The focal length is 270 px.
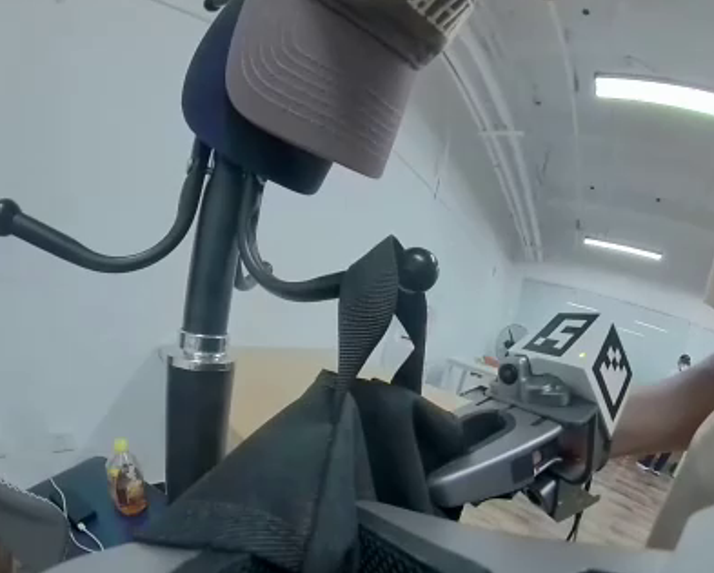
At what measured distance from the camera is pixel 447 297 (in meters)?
2.892

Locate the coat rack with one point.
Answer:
(208, 346)

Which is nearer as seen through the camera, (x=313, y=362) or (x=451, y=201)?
(x=313, y=362)

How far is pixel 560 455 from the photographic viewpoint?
0.506 feet

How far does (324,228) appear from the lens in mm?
1547

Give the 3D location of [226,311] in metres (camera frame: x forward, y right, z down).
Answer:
(0.172, -0.088, 0.015)

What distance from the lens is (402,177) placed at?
208.6cm

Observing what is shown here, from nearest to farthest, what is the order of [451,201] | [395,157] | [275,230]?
[275,230] → [395,157] → [451,201]

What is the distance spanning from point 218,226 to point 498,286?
190.70 inches

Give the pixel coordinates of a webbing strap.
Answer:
(366, 301)

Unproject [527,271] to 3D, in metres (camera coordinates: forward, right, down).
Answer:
(4.936, 3.173, -0.384)

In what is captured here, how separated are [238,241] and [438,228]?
2.600m

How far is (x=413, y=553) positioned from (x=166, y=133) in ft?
4.219

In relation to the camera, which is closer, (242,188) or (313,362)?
(242,188)

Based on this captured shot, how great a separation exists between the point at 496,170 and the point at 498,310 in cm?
262.7

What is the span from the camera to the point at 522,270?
5019mm

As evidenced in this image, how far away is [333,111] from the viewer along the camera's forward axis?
142 millimetres

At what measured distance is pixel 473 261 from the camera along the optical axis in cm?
335.4

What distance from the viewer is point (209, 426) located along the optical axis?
6.13 inches

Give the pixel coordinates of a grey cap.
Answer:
[355, 20]
